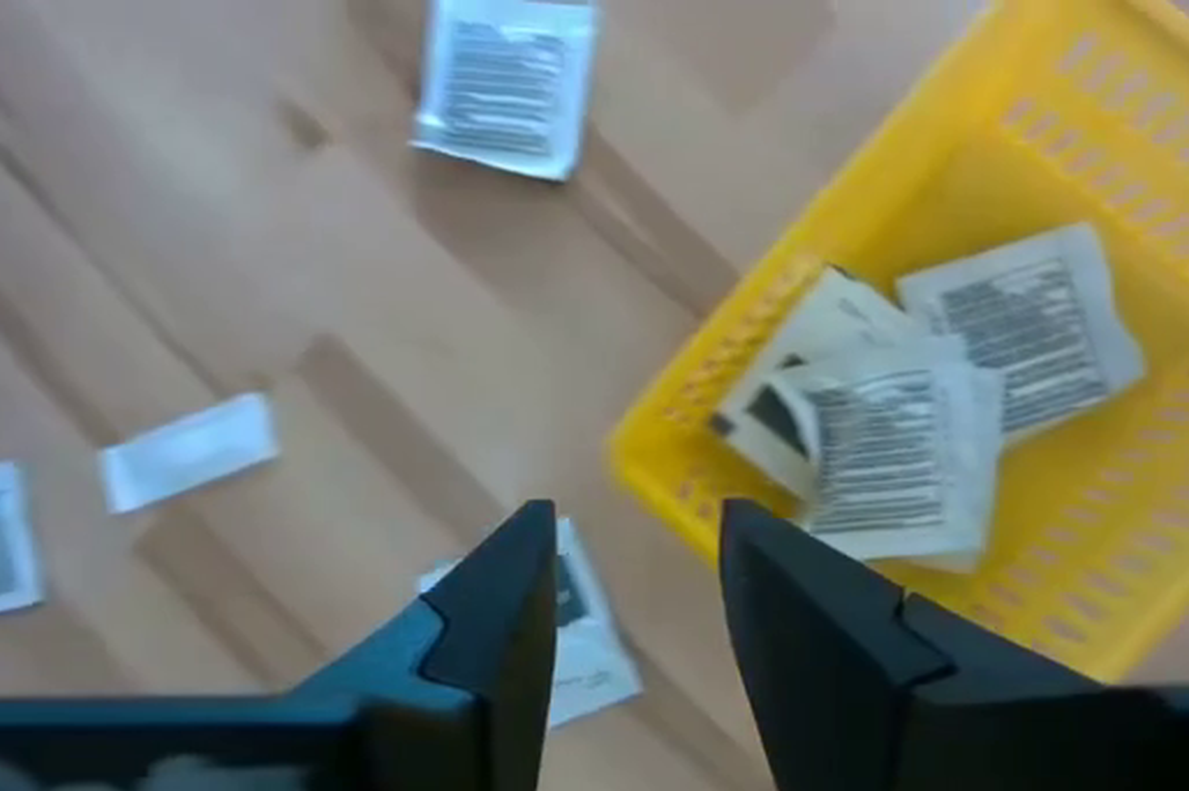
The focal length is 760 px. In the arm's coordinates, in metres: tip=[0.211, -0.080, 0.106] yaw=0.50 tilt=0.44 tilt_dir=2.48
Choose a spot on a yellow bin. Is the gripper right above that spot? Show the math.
Yellow bin: at (1093, 116)
Where the gripper would land: (681, 506)
Offset right in the picture ≈ 0.100 m
Offset up in the picture ≈ 0.095 m
Picture right, in the arm's axes = (cos(yaw), sin(yaw)) = (cos(0.50), sin(0.50)) = (0.878, 0.479)
Picture up, in the arm's axes = (-sin(yaw), cos(yaw)) = (-0.479, 0.878)
Move = offset right * picture right + offset up * picture up = 0.100 * (0.878, 0.479) + 0.095 * (-0.479, 0.878) = (0.042, 0.131) m
New position = tip + move = (0.211, -0.080) + (0.042, 0.131) = (0.253, 0.051) m
Length of the move = sqrt(0.042^2 + 0.131^2) = 0.138 m
Lined up (within 0.02 m)? 0.138 >= 0.02, so no
